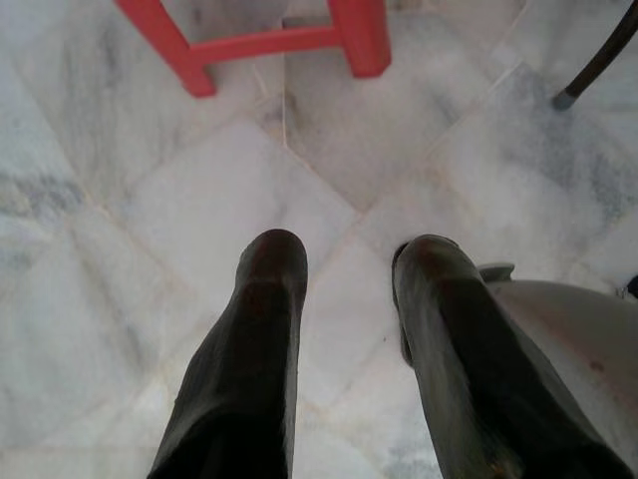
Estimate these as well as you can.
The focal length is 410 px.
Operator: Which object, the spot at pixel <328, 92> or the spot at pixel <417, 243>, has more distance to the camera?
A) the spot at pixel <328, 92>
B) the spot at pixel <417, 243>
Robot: A
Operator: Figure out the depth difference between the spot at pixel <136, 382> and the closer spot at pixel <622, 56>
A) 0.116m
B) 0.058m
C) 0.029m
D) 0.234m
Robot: A
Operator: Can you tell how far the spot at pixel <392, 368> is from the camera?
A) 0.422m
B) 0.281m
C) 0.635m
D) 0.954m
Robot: C
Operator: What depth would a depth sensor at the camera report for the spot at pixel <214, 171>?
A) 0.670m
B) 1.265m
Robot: A
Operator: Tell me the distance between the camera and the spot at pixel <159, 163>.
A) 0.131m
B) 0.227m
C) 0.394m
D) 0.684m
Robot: D
